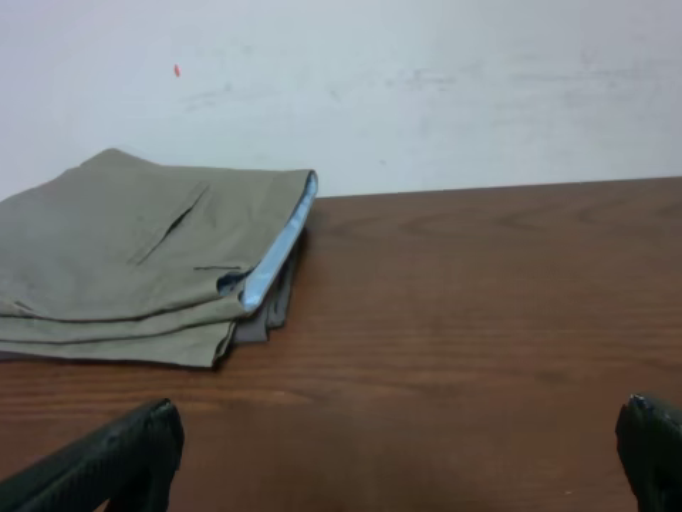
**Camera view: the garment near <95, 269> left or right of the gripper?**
left

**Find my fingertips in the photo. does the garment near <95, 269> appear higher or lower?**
higher

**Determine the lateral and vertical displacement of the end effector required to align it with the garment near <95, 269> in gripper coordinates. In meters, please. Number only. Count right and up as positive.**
[-0.273, -0.118]

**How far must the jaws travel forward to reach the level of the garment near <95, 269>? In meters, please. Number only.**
0.291

